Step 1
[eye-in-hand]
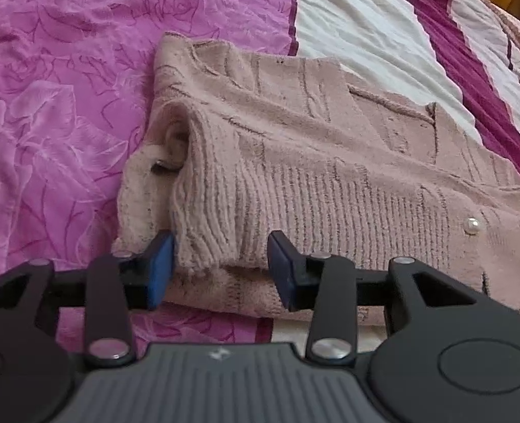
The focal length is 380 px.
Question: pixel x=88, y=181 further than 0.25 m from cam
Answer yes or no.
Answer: No.

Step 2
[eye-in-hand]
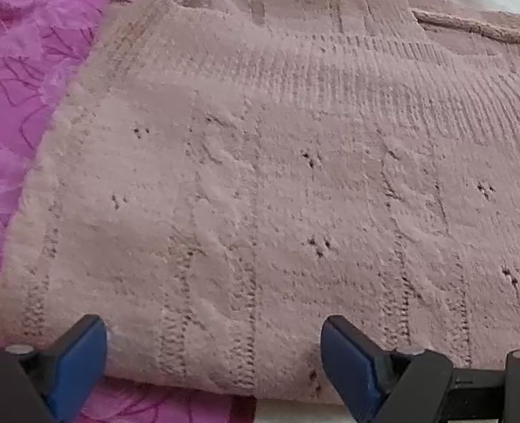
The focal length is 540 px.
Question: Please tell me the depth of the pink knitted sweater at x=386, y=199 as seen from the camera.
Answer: ~0.221 m.

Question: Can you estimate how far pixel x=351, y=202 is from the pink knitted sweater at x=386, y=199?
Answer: ~0.016 m.

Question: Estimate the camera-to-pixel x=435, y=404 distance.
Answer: ~0.081 m.

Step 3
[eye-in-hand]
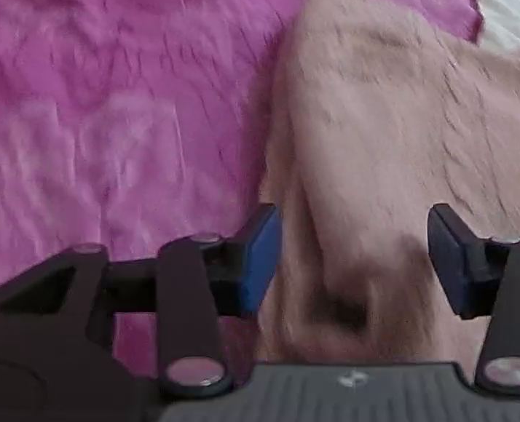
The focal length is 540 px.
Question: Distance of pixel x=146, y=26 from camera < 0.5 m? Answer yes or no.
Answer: Yes.

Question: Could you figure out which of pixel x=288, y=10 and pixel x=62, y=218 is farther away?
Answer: Pixel x=288, y=10.

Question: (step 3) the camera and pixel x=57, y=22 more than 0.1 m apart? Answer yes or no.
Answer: Yes.

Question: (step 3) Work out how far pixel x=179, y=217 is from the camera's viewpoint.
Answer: ~0.221 m.

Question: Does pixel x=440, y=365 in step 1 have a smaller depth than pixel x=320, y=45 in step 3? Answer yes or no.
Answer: Yes.

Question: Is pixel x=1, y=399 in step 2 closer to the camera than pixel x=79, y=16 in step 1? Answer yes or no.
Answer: Yes.

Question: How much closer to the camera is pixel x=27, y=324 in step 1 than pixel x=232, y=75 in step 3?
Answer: 0.204 m.

